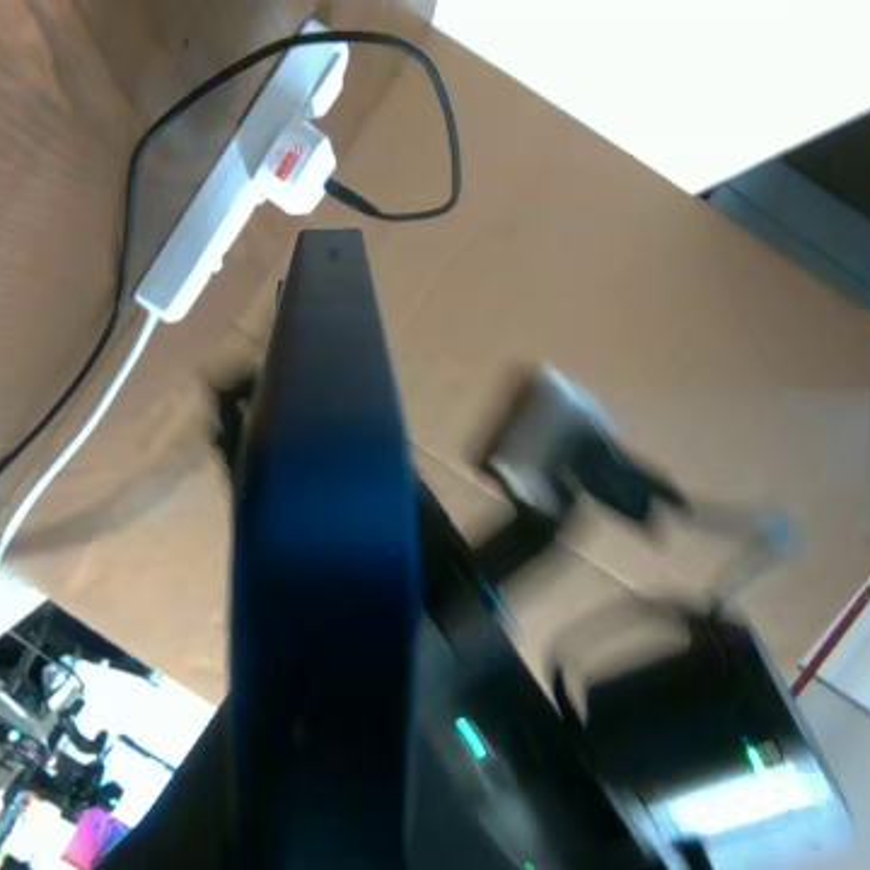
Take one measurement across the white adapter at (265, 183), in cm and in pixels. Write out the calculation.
Actual size ≈ 20.1 cm
Edge pixels: (180, 318), (346, 57)
Apparent size = √((346 - 180)² + (318 - 57)²) = 309 px
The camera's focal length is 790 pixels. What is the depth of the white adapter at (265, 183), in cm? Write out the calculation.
Distance = focal length × actual size / apparent size = 790 × 20.1 / 309 = 51.4 cm
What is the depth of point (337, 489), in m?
0.061
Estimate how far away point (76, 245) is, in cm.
37.6
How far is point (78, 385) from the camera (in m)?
0.512
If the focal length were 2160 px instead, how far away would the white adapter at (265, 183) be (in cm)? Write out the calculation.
Distance = focal length × actual size / apparent size = 2160 × 20.1 / 309 = 140.5 cm
